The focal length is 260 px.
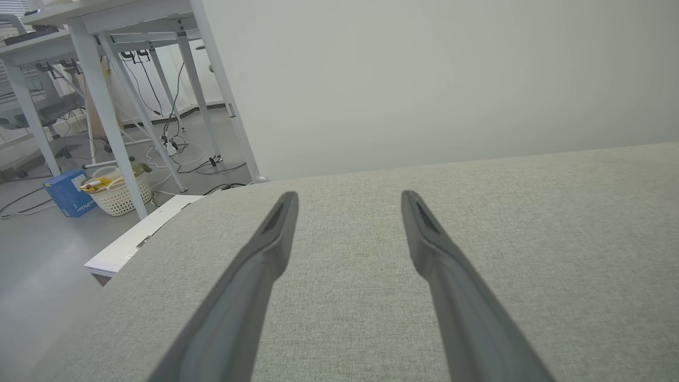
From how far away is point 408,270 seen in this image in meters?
0.245

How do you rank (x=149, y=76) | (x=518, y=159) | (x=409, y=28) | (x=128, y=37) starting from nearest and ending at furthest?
(x=518, y=159) → (x=409, y=28) → (x=128, y=37) → (x=149, y=76)

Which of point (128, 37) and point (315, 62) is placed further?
point (128, 37)

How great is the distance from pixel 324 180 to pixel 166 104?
2588 millimetres

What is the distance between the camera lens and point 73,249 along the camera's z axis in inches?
43.30

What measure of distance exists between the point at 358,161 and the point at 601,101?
1.851 feet

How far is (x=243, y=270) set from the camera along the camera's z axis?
0.068 meters

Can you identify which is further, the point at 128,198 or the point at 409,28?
the point at 128,198

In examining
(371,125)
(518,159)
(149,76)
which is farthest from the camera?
(149,76)

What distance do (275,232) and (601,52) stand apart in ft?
2.480

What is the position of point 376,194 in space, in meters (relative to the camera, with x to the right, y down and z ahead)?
(0.052, 0.019, 0.365)

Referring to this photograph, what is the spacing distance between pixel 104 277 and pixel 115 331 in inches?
22.94

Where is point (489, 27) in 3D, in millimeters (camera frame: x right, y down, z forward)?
(300, -307, 507)

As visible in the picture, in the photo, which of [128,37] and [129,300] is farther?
[128,37]

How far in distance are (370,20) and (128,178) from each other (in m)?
1.013

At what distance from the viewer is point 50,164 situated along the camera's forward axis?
4.192 ft

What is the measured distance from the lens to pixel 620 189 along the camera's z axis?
0.296m

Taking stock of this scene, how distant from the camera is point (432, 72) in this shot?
1.839 feet

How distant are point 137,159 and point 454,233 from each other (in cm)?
233.8

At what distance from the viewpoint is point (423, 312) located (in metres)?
0.209

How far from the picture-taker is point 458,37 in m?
0.523

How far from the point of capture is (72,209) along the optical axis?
1.268 m

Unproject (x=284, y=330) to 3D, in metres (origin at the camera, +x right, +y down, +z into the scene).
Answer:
(-0.047, 0.126, 0.216)
